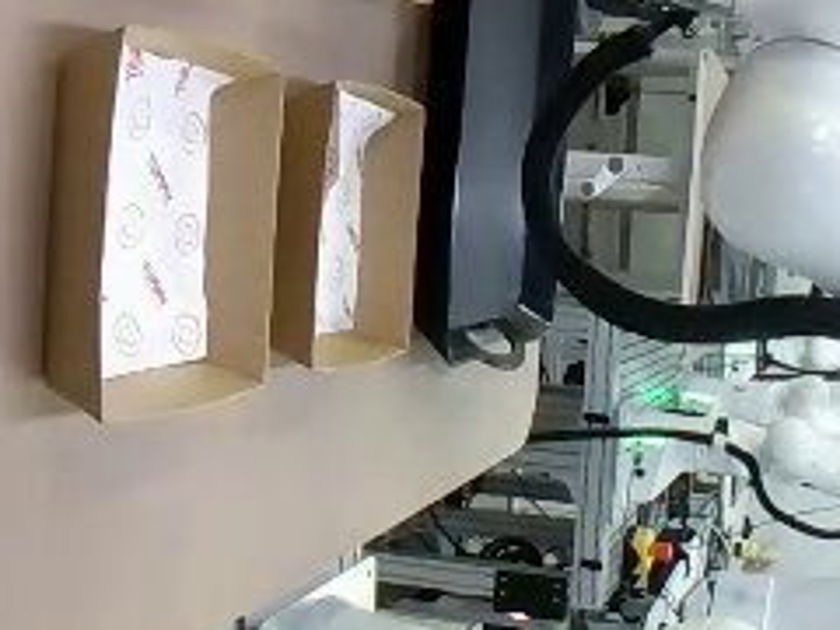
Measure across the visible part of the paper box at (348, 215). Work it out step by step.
True size ≈ 15.4 cm
Edge pixels: (339, 364), (356, 84)
Size in pixels = sqrt((356 - 339)^2 + (364 - 84)^2) = 281 px
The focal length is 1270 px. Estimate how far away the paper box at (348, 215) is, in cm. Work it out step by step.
Distance = focal length * true size / size in pixels = 1270 * 15.4 / 281 = 69.6 cm
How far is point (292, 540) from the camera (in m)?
0.667
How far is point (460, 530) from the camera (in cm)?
276.2
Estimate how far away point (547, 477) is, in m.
2.655
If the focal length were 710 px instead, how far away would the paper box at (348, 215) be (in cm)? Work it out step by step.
Distance = focal length * true size / size in pixels = 710 * 15.4 / 281 = 38.9 cm
